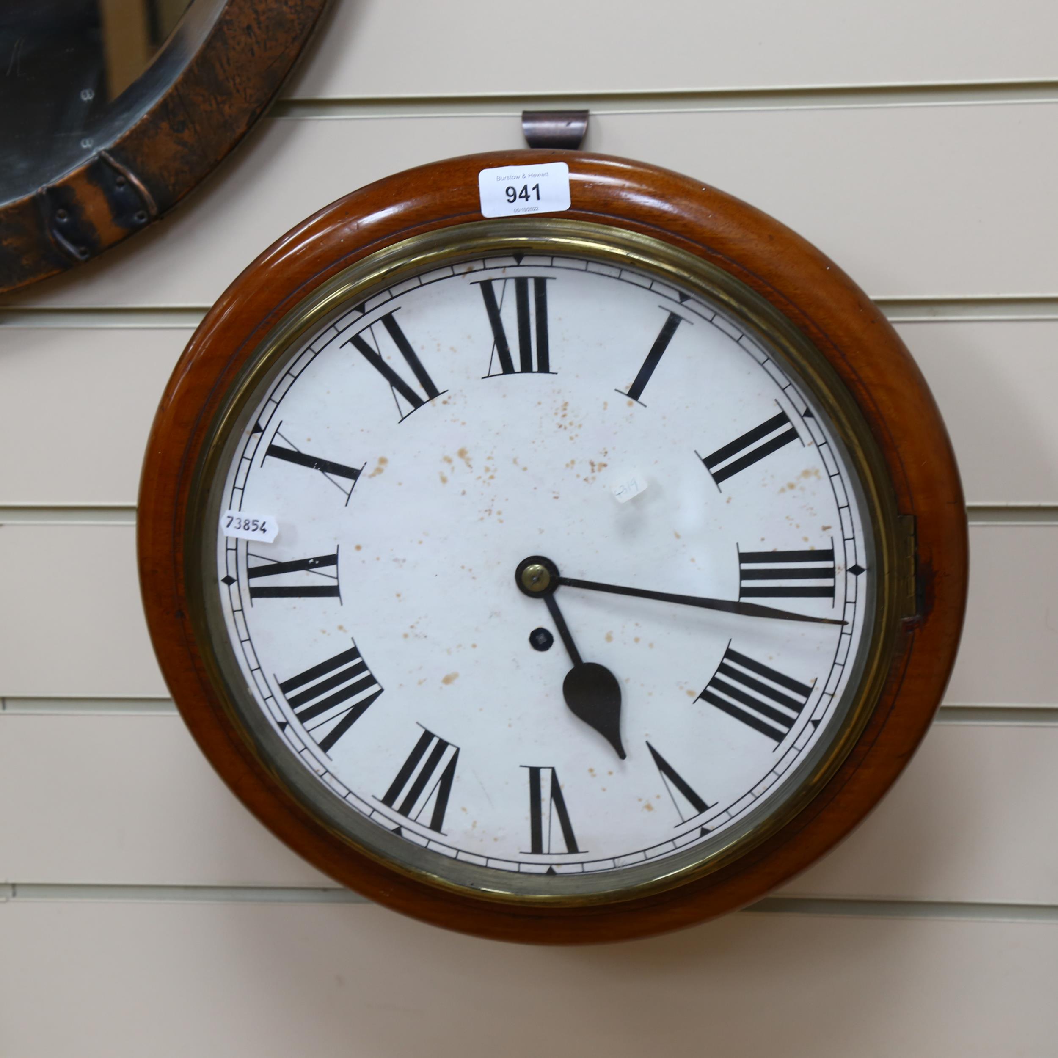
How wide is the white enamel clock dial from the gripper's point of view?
It measures about 30.9 cm.

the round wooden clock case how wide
I'd estimate 38.2 cm.

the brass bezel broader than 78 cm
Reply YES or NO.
NO.

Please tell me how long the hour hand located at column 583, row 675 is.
Somewhere around 10.3 cm.

